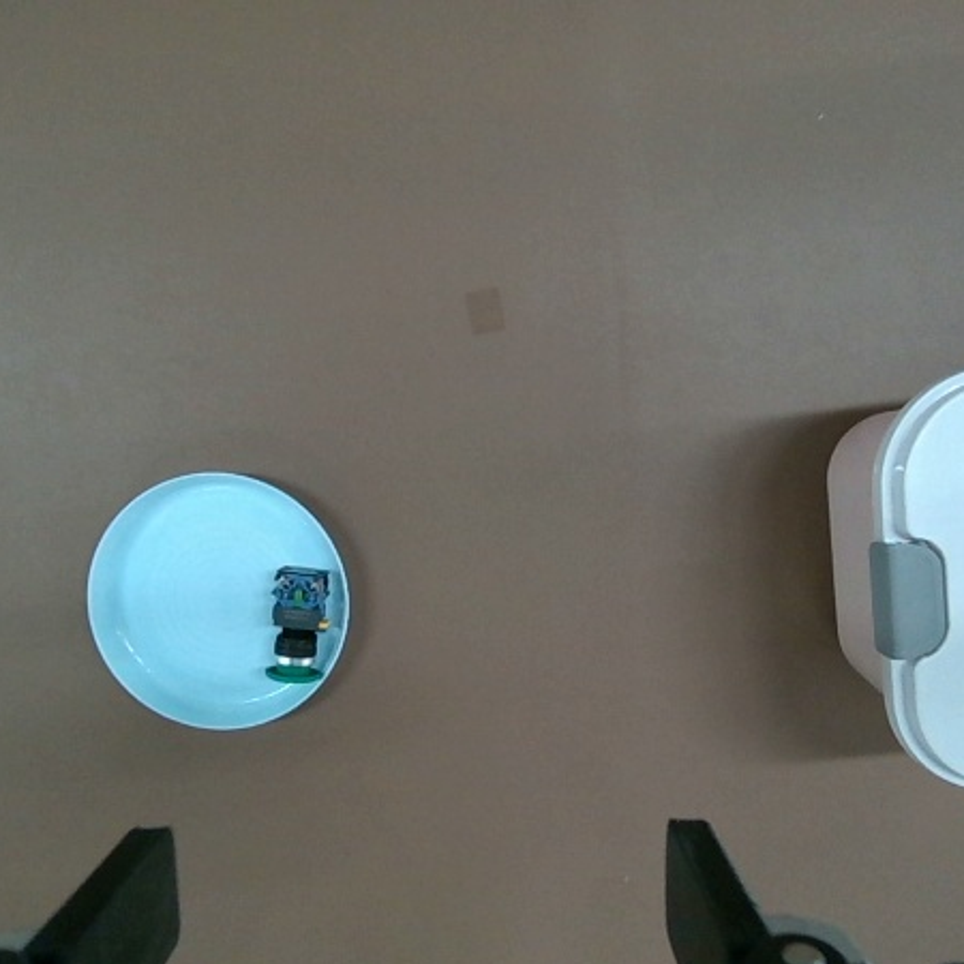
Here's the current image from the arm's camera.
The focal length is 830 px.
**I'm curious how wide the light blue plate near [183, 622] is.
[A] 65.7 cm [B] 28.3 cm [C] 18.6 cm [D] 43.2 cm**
[C]

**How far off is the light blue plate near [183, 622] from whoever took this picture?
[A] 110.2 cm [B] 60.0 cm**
[B]

